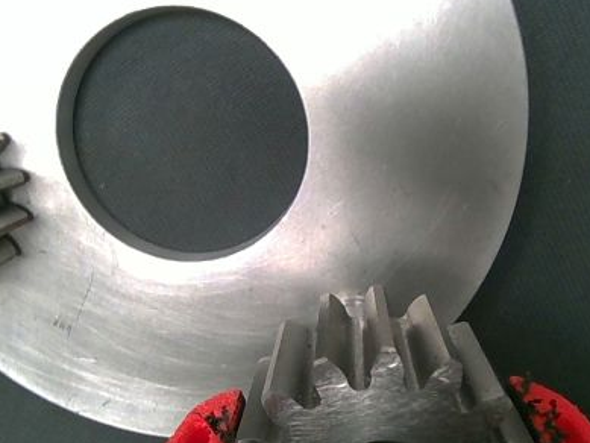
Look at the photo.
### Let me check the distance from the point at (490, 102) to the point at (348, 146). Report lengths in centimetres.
2.9cm.

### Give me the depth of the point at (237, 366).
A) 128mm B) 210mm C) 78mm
A) 128mm

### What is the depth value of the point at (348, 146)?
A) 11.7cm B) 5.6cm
A) 11.7cm

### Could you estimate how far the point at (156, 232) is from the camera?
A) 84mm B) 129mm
B) 129mm

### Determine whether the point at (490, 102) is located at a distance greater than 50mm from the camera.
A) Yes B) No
A) Yes

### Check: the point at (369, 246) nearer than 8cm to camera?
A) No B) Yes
A) No

